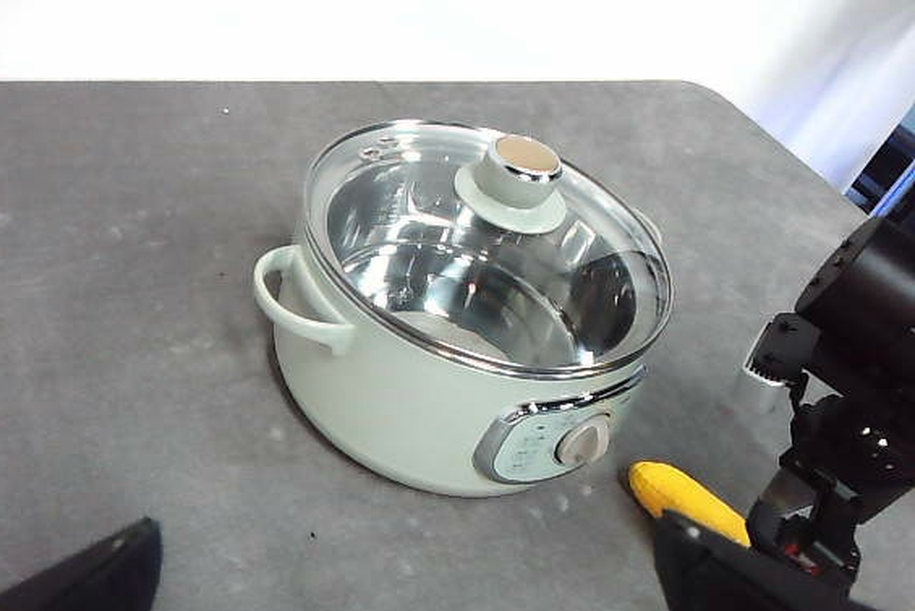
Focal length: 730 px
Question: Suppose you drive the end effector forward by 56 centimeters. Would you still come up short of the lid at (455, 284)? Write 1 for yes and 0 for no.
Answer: 0

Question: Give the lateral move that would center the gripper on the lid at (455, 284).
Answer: Should be 3.6 centimeters right.

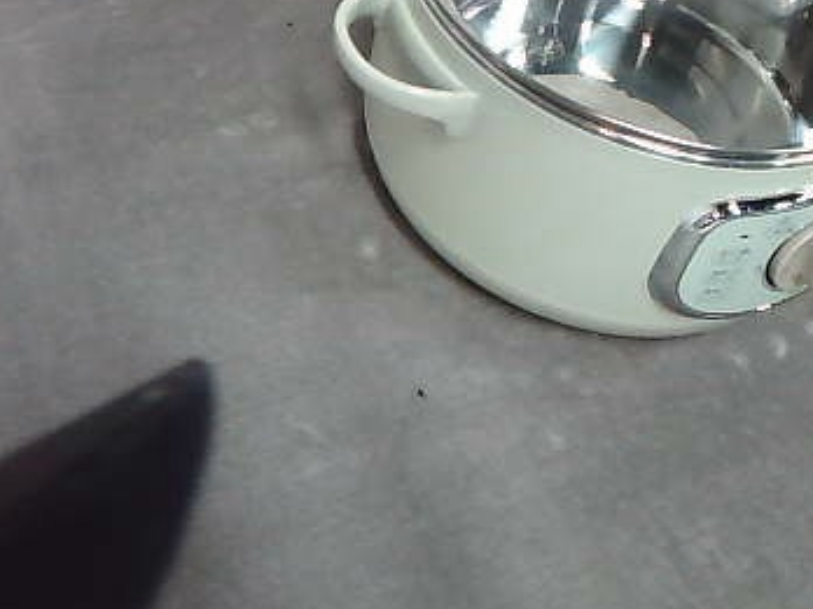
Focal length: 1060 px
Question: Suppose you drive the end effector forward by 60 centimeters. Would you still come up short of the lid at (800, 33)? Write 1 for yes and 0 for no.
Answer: 0

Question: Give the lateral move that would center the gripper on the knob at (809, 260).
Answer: Should be 10.1 centimeters right.

